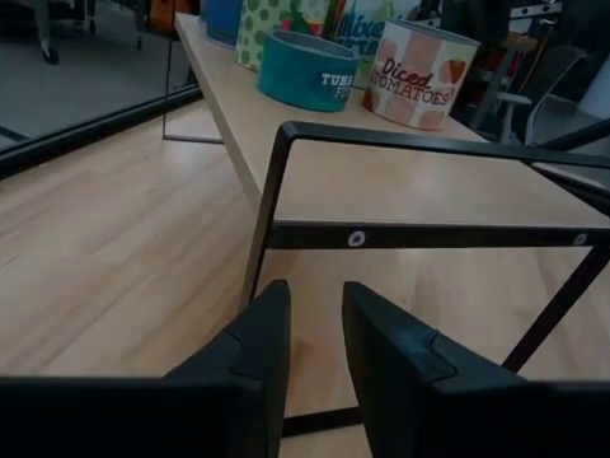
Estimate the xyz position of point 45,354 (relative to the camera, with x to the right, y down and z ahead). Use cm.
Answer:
(-15.3, 7.4, 23.3)

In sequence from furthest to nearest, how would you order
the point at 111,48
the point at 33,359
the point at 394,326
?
the point at 111,48 → the point at 33,359 → the point at 394,326

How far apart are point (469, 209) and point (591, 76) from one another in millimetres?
4609

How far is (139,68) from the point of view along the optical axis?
3289 mm

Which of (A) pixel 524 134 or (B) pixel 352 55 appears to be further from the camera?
(A) pixel 524 134

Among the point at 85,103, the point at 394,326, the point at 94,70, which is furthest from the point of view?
the point at 94,70

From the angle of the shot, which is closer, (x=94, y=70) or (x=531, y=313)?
(x=531, y=313)

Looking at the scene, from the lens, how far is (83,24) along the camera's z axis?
3.745 metres

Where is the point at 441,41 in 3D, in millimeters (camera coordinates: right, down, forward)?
(82, -112, 251)

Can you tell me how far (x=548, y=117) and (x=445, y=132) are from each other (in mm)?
4183

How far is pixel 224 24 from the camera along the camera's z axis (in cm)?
34.5

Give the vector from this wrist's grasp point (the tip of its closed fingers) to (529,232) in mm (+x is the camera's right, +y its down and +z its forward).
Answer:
(97, -19, 82)

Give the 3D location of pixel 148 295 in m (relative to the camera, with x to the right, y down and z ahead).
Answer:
(-0.113, 0.048, 0.290)

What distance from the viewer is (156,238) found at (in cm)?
34.5

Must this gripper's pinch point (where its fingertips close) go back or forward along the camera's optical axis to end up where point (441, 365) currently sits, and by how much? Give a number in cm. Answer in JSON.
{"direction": "back", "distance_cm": 4.6}

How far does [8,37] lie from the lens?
10.281ft

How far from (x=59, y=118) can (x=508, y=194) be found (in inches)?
103.15

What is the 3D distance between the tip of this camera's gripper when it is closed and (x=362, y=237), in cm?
5.4

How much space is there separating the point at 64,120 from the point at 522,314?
256.8 cm

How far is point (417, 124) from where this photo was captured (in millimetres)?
280

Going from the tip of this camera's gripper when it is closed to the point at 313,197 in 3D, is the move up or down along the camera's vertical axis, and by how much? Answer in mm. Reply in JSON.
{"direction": "up", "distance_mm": 32}

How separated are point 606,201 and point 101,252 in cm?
75.6

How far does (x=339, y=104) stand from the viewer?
266 millimetres

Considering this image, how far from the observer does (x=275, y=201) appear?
0.449 feet

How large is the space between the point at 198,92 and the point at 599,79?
431.2cm

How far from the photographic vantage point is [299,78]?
247 millimetres

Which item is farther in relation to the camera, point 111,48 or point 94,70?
point 111,48
